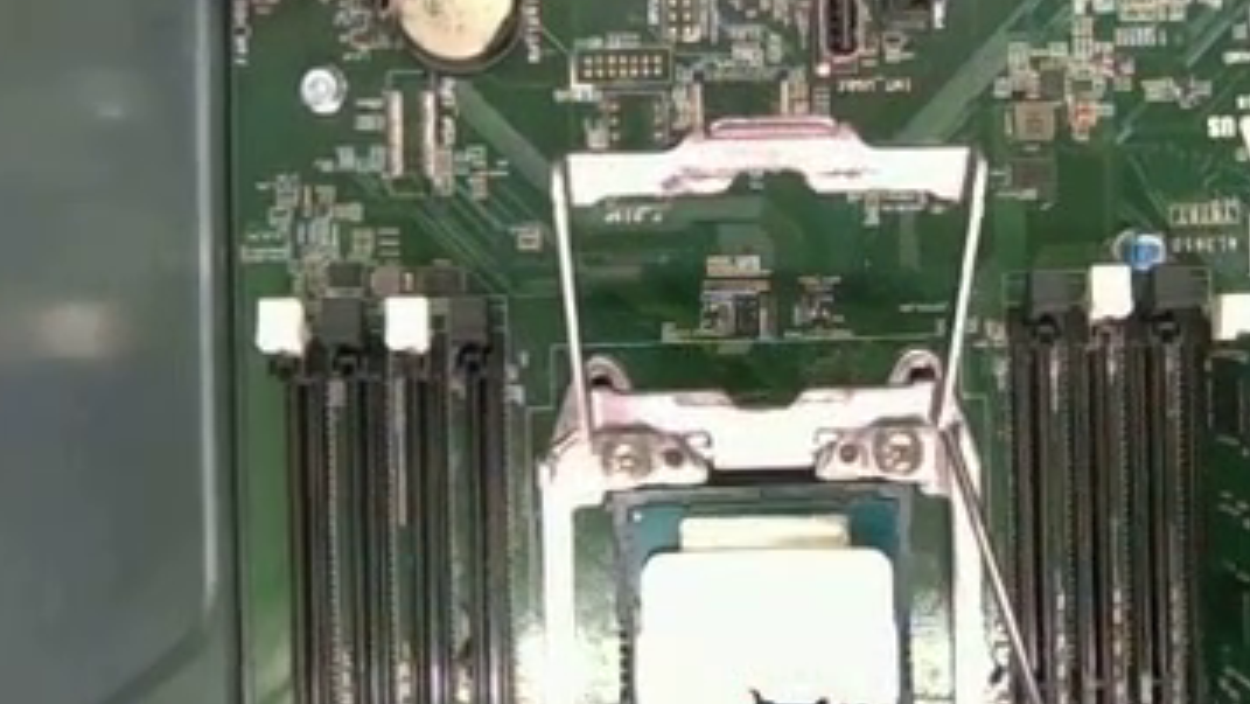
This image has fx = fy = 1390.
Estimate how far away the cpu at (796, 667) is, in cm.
23.8
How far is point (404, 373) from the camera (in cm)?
23.8
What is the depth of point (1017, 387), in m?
0.245
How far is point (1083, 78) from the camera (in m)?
0.249
